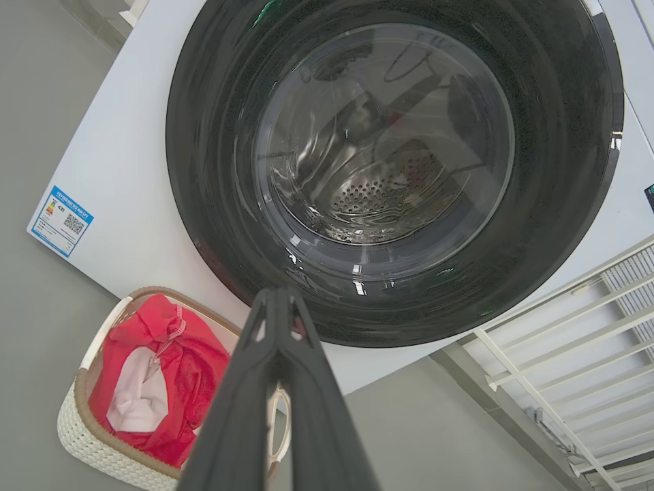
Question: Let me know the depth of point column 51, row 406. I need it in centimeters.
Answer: 35.0 cm

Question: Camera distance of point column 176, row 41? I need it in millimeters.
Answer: 313 mm

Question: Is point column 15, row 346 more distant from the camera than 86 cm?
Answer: no

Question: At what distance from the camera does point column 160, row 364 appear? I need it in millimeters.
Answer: 377 mm

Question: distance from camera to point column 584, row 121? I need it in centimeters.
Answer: 32.2 cm

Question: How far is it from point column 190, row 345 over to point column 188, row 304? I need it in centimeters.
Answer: 7.8 cm

